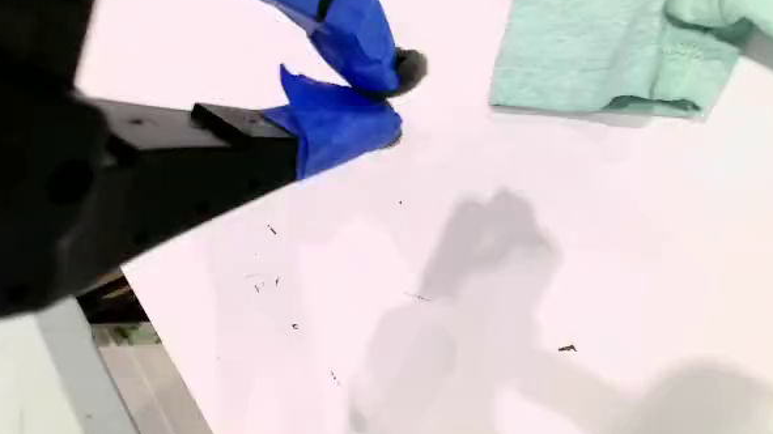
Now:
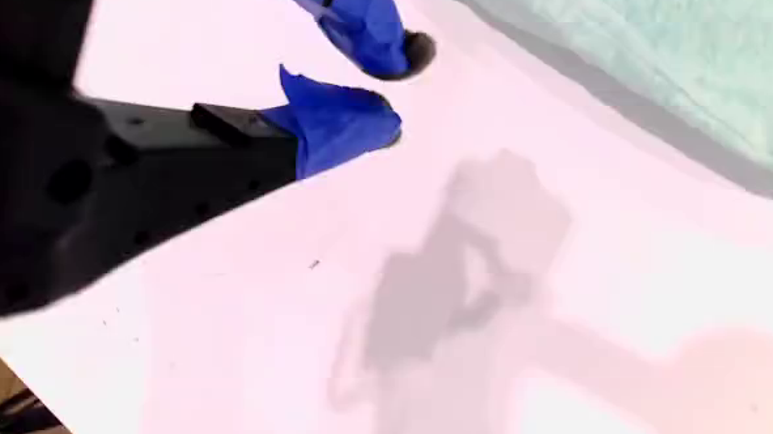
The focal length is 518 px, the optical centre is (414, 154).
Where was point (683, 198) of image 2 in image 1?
out of view
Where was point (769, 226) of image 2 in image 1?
out of view
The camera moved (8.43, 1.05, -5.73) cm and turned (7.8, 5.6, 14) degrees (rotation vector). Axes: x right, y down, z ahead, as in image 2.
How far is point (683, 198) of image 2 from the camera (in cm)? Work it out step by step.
Match in image 1: out of view, so can't triangulate
Estimated depth ≈ 12.3 cm
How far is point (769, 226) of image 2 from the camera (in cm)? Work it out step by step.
Match in image 1: out of view, so can't triangulate
Estimated depth ≈ 11.2 cm
